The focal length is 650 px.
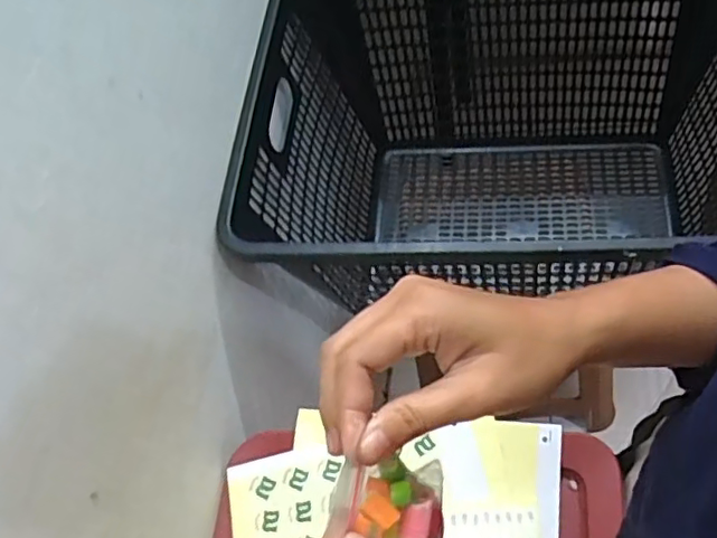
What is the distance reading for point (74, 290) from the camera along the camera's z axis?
46.0 cm

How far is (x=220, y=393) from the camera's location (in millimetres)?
661

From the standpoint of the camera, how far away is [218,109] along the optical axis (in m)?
0.645

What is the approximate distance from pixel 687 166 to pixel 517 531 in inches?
22.93

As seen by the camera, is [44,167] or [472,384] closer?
[472,384]

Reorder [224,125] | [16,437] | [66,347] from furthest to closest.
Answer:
1. [224,125]
2. [66,347]
3. [16,437]

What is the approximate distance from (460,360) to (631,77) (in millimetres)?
777

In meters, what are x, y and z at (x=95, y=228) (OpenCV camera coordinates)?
(-0.165, -0.026, 0.475)

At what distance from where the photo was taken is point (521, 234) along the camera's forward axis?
93.3 centimetres

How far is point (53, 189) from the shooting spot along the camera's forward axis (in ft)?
1.448

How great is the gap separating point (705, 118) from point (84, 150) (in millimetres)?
728

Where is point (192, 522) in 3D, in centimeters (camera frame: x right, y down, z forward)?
(-13.7, 22.2, 60.9)

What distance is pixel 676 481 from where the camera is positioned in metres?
0.317

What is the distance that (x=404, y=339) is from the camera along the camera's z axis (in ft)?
0.821

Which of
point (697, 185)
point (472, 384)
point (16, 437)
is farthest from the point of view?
point (697, 185)

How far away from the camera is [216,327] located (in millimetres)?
645

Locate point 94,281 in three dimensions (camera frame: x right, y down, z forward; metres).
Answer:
(-0.167, 0.008, 0.478)

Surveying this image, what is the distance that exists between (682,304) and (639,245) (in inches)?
9.93

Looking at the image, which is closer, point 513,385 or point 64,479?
point 513,385

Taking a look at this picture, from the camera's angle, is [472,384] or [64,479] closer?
[472,384]

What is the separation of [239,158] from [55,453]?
0.329 metres

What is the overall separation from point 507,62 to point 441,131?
0.153 meters

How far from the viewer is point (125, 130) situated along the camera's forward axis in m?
0.518
